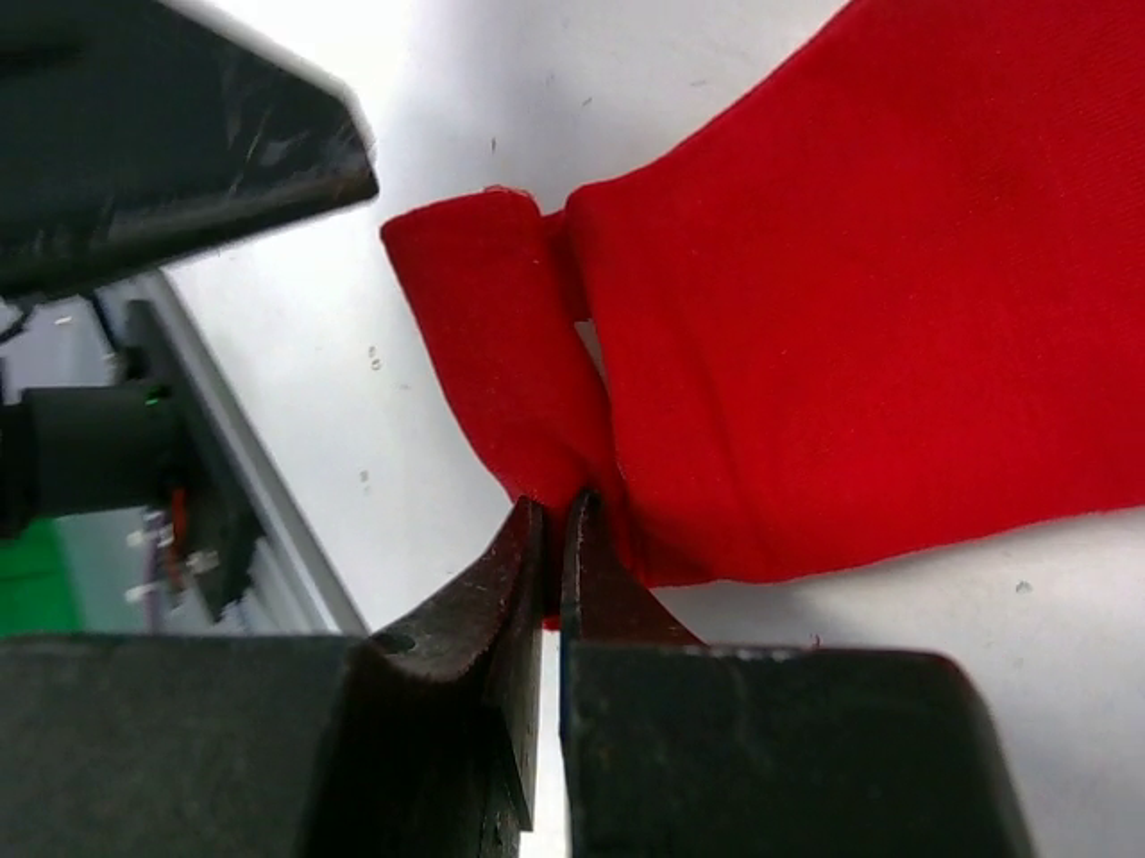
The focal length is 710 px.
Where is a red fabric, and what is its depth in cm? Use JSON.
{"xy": [865, 299], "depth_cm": 10.8}
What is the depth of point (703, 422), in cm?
12.6
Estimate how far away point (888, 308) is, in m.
0.105
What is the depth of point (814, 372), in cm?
11.4
